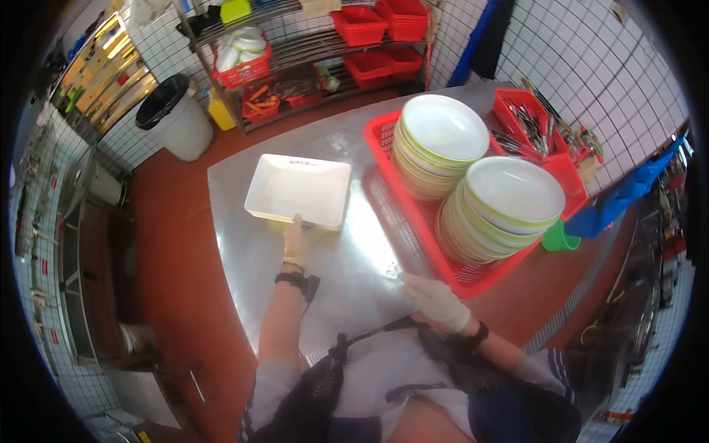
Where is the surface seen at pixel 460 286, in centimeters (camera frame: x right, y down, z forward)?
(25.3, 19.1, 49.0)

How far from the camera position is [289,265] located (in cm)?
50.1

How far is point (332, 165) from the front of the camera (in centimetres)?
68.2

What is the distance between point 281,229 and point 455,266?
0.554 m

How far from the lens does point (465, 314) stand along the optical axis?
1.232ft

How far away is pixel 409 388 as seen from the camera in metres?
0.218

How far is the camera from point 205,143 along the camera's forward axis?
1.528 m

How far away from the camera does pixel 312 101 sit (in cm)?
169.4

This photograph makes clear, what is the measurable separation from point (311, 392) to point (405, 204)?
459 mm

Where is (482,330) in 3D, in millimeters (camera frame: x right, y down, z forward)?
(255, 247, 361)

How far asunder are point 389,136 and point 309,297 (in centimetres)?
54.2

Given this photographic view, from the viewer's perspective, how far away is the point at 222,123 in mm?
1544

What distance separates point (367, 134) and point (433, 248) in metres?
0.354

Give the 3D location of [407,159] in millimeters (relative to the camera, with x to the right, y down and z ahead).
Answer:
(133, -130, 580)

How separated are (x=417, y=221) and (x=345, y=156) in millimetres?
375

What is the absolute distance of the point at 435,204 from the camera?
0.649m

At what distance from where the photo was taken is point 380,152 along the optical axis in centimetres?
60.7
